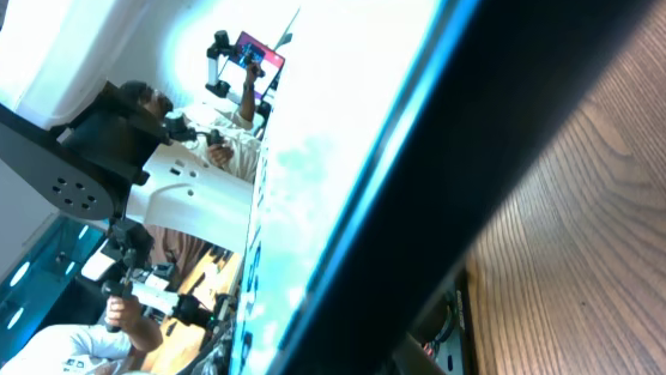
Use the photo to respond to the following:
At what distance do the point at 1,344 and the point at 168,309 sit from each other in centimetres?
365.0

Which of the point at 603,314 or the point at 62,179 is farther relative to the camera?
the point at 603,314

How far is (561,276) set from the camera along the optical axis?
0.363 meters

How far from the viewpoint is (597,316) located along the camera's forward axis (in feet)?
1.045

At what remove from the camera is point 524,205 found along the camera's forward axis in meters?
0.446

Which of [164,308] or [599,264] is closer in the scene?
[599,264]

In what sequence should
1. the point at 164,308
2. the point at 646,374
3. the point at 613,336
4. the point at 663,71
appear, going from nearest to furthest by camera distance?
1. the point at 646,374
2. the point at 613,336
3. the point at 663,71
4. the point at 164,308

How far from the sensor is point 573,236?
0.374 meters

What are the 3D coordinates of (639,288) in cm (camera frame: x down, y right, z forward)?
(7.8, 23.8, 30.4)

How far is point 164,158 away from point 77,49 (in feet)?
0.358

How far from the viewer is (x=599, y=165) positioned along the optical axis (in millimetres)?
390

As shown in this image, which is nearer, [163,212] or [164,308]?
[163,212]

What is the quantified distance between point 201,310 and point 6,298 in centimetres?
371.5

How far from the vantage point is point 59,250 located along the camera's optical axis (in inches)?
164.31

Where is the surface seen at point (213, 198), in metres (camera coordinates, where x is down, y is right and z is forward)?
(0.009, -0.102, 0.329)

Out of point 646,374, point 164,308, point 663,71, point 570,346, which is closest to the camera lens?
point 646,374

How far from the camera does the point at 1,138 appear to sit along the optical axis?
26.5 cm

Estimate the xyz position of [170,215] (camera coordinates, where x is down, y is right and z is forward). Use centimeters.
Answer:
(2.3, -13.7, 32.5)

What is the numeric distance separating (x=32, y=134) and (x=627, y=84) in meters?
0.547

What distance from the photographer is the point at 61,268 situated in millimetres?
4156

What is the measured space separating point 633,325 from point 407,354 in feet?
1.043

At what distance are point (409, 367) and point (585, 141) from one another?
44.4 cm

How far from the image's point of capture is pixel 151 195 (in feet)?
1.025
